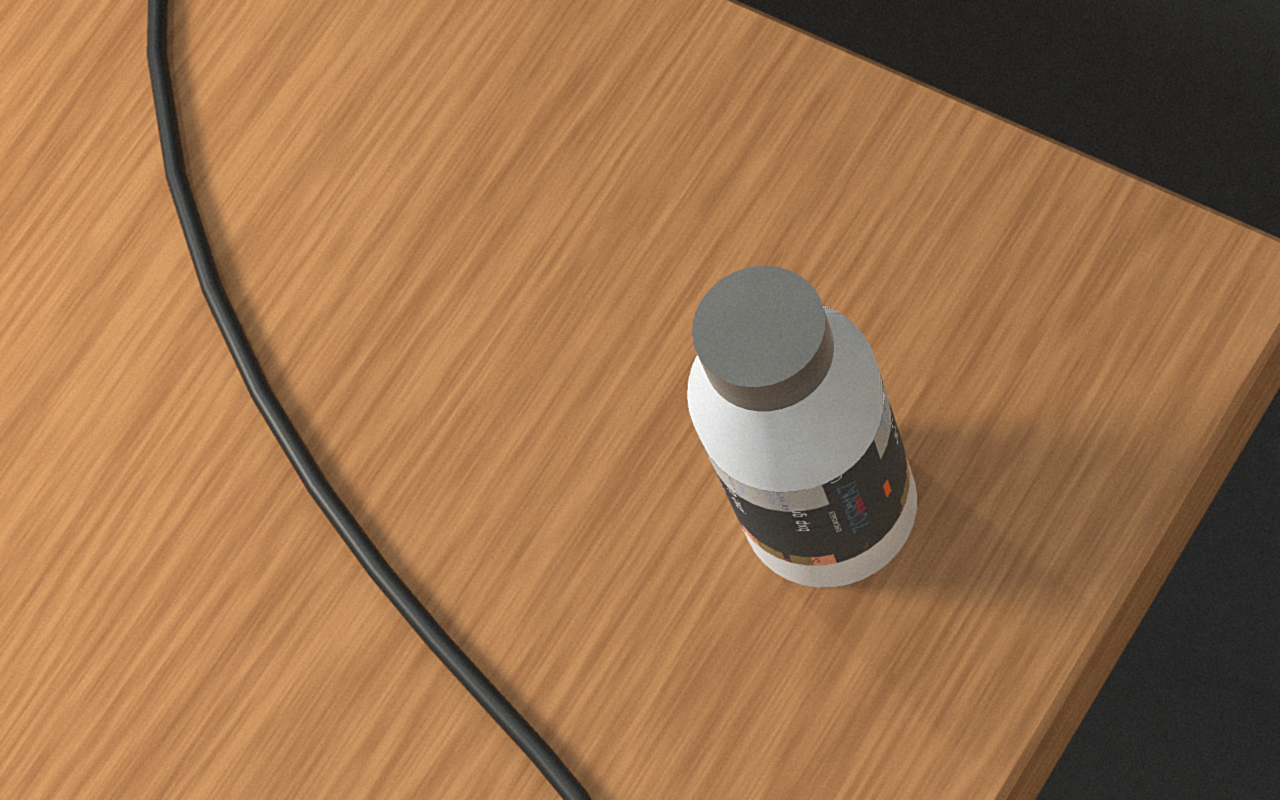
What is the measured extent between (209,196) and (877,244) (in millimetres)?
191

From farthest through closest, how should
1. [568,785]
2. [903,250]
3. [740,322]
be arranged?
1. [903,250]
2. [568,785]
3. [740,322]

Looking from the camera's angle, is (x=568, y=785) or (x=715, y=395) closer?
(x=715, y=395)

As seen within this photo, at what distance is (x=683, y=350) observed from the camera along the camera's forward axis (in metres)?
0.763

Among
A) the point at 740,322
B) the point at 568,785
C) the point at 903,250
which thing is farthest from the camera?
the point at 903,250

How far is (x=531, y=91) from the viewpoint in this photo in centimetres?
80.7

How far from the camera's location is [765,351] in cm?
64.2

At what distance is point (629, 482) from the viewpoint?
750mm

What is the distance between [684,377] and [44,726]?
0.622 ft

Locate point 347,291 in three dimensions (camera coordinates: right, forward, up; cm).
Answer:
(-8.0, 79.3, 3.0)

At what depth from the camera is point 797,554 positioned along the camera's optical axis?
708mm

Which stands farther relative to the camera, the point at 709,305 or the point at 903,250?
the point at 903,250

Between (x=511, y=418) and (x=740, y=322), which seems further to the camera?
(x=511, y=418)

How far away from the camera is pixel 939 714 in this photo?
706 mm

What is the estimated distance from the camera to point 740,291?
64.9 cm

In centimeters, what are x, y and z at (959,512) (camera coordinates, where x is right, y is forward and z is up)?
(8.0, 72.7, -2.8)

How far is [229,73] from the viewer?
83.2 cm

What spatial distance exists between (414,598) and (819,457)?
0.134 m

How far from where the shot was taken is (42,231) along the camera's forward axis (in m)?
0.822

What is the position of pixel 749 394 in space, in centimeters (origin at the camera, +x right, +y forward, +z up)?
(2.4, 64.3, 0.1)

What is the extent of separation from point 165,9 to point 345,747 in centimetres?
23.5

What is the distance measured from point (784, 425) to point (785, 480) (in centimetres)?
1.8

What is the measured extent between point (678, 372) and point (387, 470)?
8.1cm
